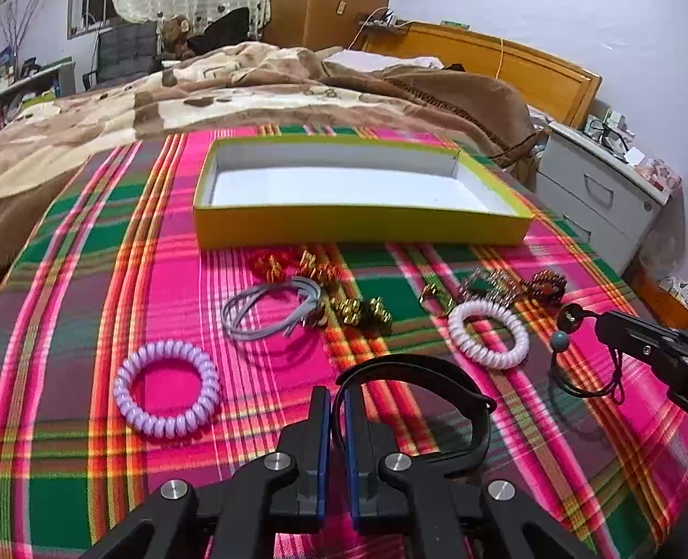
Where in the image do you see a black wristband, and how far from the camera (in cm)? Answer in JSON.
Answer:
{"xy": [452, 379], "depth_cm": 13.2}

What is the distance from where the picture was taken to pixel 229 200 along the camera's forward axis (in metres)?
0.269

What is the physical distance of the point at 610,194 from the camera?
0.676 meters

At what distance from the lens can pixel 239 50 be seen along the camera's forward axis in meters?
1.167

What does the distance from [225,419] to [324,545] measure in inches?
2.74

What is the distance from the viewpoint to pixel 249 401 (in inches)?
5.56

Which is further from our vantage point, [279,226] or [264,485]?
[279,226]

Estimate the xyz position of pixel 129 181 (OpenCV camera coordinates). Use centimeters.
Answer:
(-22.2, -10.7, 28.5)

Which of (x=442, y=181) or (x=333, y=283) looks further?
(x=442, y=181)

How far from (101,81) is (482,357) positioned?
2.624m

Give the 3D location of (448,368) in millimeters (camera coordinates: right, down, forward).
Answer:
(44, 37, 132)

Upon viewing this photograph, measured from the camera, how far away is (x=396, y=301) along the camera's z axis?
20.7 centimetres

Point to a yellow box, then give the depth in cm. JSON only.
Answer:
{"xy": [359, 225], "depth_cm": 23.4}

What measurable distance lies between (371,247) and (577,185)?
33.90 inches

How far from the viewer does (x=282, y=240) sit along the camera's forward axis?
0.747 ft

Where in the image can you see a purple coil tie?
[166, 387]

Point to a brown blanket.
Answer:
(234, 87)

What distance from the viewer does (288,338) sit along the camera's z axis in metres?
0.172

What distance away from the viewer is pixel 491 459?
13.2 centimetres

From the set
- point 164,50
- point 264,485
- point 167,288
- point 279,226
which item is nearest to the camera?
point 264,485

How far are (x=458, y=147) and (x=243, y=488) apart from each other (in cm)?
55.7

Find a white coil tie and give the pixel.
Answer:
(489, 333)
